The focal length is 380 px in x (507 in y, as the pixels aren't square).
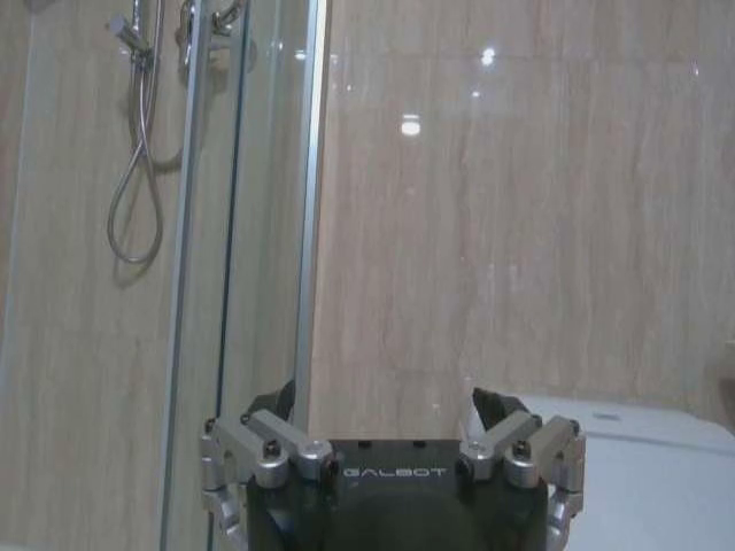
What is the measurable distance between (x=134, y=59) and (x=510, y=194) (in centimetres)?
97.4

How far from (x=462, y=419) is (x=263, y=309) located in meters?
0.454

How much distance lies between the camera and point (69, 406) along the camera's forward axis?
96.6cm

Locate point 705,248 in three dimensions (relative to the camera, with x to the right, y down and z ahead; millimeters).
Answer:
(748, -55, 798)

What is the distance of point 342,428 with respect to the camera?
825mm

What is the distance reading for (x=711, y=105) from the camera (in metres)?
0.817

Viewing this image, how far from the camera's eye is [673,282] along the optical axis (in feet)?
2.626

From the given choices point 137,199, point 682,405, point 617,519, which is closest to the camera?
point 617,519

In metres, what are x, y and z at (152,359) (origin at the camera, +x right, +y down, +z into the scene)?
(-0.541, 0.148, 0.947)

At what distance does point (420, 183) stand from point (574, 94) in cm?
39.2

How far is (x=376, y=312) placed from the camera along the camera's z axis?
33.44 inches

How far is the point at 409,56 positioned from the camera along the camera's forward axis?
91.4 centimetres

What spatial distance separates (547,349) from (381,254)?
1.308 ft

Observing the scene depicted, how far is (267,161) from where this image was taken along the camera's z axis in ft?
2.268

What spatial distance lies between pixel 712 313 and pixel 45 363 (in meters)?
1.600

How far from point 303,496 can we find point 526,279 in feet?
2.661

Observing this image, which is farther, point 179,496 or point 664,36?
point 664,36

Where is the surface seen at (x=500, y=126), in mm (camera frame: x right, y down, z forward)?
(319, -275, 873)

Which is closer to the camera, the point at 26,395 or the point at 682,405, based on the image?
the point at 682,405

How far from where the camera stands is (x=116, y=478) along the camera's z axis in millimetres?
941

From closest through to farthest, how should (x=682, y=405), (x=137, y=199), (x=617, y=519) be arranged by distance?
(x=617, y=519) < (x=682, y=405) < (x=137, y=199)

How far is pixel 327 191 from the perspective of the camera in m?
0.911
